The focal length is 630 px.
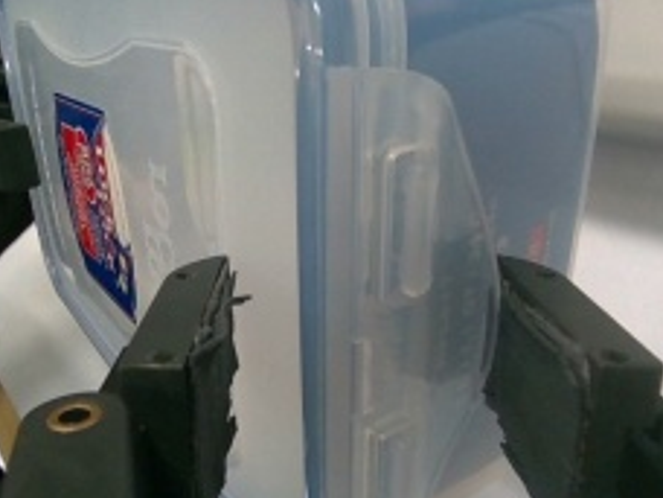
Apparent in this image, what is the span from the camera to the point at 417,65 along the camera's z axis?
88 millimetres

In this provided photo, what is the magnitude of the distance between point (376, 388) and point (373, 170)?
34 mm

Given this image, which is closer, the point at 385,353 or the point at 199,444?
the point at 199,444

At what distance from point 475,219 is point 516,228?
2.8 centimetres

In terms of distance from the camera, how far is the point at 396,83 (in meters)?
0.084

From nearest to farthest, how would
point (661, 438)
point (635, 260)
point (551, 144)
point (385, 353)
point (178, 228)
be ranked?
point (661, 438)
point (385, 353)
point (551, 144)
point (178, 228)
point (635, 260)

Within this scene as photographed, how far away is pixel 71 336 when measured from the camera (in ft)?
1.245

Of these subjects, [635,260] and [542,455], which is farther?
[635,260]

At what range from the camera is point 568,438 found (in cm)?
7.8

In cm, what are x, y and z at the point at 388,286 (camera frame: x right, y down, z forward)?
(0.8, 0.6, 9.3)

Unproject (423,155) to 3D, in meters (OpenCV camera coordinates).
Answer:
(0.013, -0.013, 0.089)

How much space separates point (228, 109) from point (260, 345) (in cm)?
4.5

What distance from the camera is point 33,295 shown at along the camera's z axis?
0.430m

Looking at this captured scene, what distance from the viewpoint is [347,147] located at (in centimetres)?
8.3

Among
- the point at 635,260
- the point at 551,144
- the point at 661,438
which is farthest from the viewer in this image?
the point at 635,260

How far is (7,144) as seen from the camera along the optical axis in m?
0.210

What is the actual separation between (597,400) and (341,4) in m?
0.056

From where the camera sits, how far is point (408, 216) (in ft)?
0.298

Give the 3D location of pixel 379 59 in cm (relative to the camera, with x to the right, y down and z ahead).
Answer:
(0.6, -2.4, 8.3)

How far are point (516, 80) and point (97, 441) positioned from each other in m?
0.083

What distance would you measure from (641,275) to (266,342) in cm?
16.0

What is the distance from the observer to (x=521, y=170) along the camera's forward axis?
120mm

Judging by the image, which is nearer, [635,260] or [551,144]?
[551,144]
